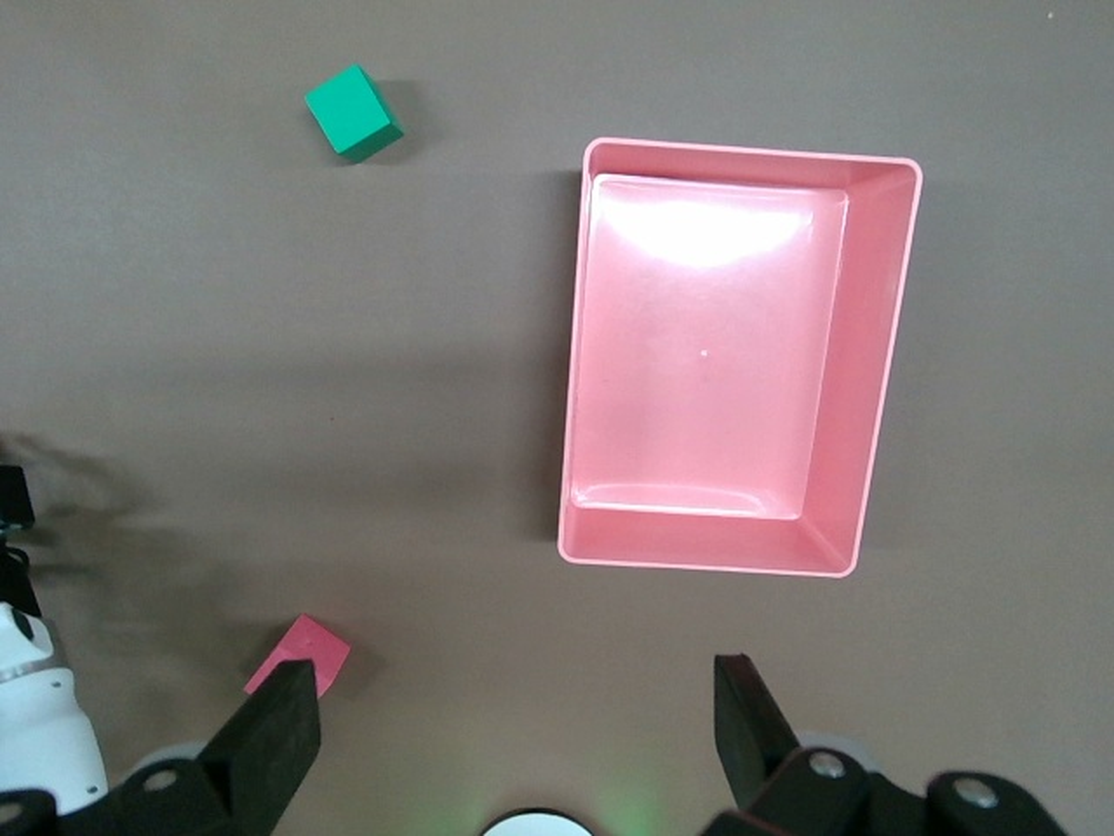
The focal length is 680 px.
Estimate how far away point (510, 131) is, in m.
0.557
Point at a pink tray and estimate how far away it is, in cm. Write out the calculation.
Position in the image: (740, 270)
Edge pixels: (573, 349), (887, 370)
Span in the image = √((887 - 573)² + (370 - 349)²) = 315 px
Physical span ≈ 25.6 cm
Depth = focal length · physical span / span in the image = 680 · 25.6 / 315 = 55.3 cm
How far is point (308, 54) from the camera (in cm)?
54.4
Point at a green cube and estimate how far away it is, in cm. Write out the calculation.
Position in the image: (350, 108)
Edge pixels: (324, 133), (382, 98)
Span in the image = √((382 - 324)² + (133 - 98)²) = 68 px
Physical span ≈ 5.2 cm
Depth = focal length · physical span / span in the image = 680 · 5.2 / 68 = 52.0 cm
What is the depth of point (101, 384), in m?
0.609
